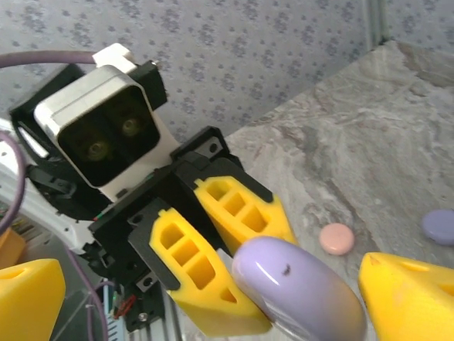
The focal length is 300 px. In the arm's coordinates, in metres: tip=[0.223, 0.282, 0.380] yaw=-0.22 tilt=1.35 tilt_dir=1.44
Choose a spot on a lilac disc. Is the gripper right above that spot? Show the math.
Lilac disc: at (437, 224)
Spot straight below the gripper: (241, 307)
Gap right in the image ≈ 0.186 m
Gap up in the image ≈ 0.197 m
Image right, in the arm's axes = (cos(yaw), sin(yaw)) = (cos(-0.22), sin(-0.22)) = (0.976, -0.218)
Image up, in the arm's axes = (-sin(yaw), cos(yaw)) = (0.218, 0.976)
Move = gap right * image right + gap up * image up = 0.186 * (0.976, -0.218) + 0.197 * (0.218, 0.976) = (0.224, 0.152) m
Target = tip + move = (0.223, 0.282) + (0.224, 0.152) = (0.447, 0.434) m
Distance to move = sqrt(0.224^2 + 0.152^2) = 0.271 m
Lined up (within 0.02 m)? 0.271 >= 0.02, so no
